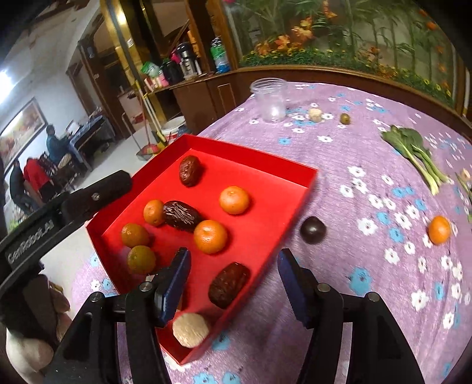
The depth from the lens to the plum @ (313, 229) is 6.4 in.
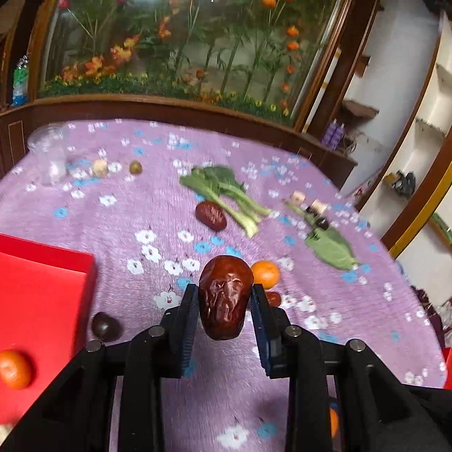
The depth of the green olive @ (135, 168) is 13.6 in.
